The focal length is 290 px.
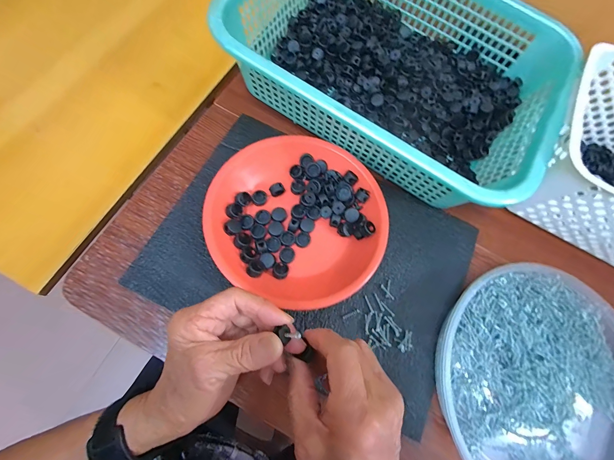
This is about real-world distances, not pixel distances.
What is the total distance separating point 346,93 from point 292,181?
0.156 metres

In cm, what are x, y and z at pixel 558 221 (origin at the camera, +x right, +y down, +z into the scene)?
(30.8, -1.0, 35.1)

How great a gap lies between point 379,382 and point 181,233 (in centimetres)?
24.5

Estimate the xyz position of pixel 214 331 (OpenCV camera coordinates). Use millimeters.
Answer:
(-69, 75, 212)

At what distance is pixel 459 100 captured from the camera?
39.5 cm

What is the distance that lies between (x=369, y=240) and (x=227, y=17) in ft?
0.955

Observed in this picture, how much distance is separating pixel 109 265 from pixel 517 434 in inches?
17.97

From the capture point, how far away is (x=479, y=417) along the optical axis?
289mm

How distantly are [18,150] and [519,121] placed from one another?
2.179 ft

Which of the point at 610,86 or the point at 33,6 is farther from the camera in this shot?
the point at 33,6

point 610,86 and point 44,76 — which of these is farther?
point 44,76

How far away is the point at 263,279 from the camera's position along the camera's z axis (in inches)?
11.80

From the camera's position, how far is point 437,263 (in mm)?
339

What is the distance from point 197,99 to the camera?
1.391ft

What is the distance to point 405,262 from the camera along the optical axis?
0.338 meters

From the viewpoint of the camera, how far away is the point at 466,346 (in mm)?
304

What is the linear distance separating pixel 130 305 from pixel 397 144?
326 mm

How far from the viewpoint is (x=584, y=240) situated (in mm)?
355

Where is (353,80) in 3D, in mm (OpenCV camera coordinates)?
(65, -207, 396)

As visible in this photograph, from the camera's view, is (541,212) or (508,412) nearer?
(508,412)

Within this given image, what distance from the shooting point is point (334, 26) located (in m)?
0.406

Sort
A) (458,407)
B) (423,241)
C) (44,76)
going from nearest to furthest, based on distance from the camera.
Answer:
(458,407)
(423,241)
(44,76)

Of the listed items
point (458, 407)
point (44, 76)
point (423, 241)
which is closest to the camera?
point (458, 407)
